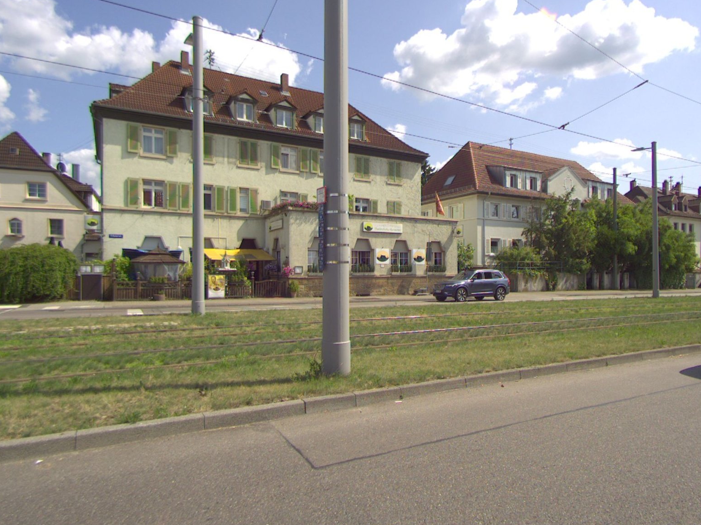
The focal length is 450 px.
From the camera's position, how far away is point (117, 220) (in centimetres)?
2597

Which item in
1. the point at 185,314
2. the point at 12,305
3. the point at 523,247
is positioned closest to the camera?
the point at 185,314

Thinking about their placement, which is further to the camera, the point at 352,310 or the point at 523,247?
the point at 523,247

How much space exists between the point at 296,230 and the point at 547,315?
1603 cm

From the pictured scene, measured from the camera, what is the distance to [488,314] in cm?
1353

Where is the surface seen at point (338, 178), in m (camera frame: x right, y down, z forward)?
(-0.14, -1.01, 5.60)

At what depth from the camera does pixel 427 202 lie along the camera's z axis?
147 feet

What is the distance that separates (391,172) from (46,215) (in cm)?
3003

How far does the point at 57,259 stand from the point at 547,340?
21.4m

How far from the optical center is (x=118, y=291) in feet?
72.3

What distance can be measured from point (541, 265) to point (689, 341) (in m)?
29.5

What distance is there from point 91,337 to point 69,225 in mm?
36859

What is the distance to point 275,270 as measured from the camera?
90.1 feet

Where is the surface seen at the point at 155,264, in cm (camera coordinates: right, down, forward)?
(-1127, 11, 2631)

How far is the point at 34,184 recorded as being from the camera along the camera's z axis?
130ft

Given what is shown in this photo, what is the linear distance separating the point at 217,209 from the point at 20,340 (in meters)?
20.2

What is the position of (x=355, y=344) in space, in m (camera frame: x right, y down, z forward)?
(0.11, 1.47, 8.41)

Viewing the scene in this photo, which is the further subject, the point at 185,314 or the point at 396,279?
the point at 396,279

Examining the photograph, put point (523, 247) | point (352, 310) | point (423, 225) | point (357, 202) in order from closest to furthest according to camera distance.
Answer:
point (352, 310)
point (423, 225)
point (357, 202)
point (523, 247)

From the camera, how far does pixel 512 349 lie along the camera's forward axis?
7.36 meters

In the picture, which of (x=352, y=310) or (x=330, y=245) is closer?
(x=330, y=245)

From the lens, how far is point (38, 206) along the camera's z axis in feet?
130

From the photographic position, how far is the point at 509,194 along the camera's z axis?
133 feet
